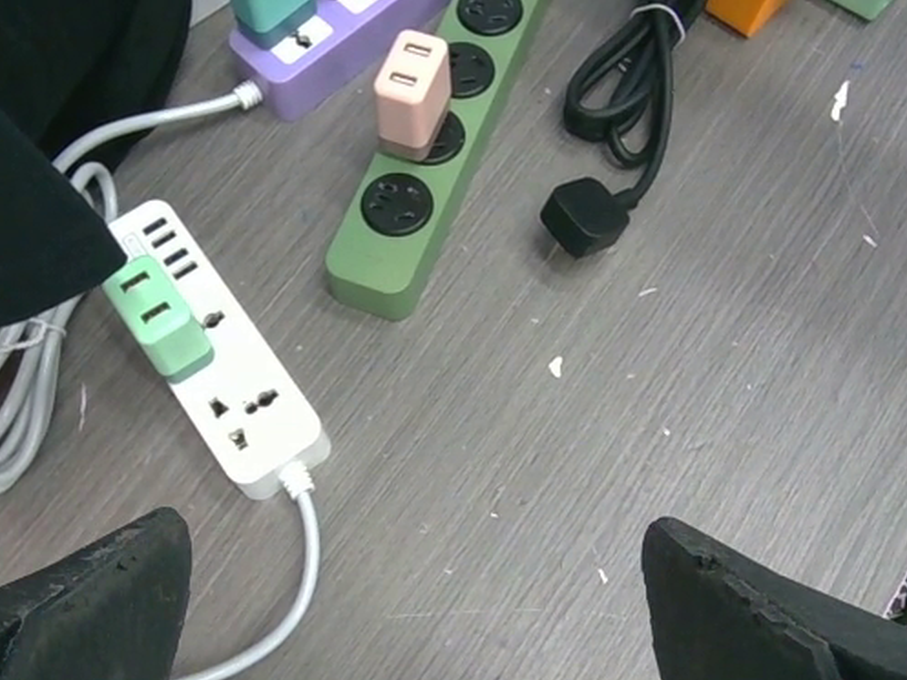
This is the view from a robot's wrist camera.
Want the white power strip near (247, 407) farther from the image centre? Push it from which side, right or left?
A) left
B) right
B
Which way should the wrist shift in the image, right or left, to go from hovering above the white power strip to hovering above the plug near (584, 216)?
A) left
B) right
B
